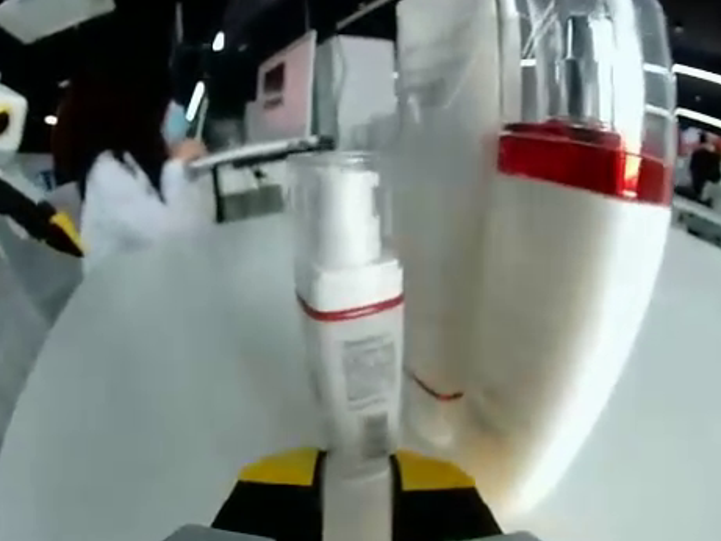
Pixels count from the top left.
Is the point at x=130, y=333 further back in the scene than the point at x=555, y=468?
yes

Is it more than 10 cm from the camera to the point at x=548, y=300?
no

is the point at x=218, y=380 nearer to camera compared to the point at x=598, y=458
no

Distance of the point at x=316, y=332 from the lens, in cm?
7.9 cm

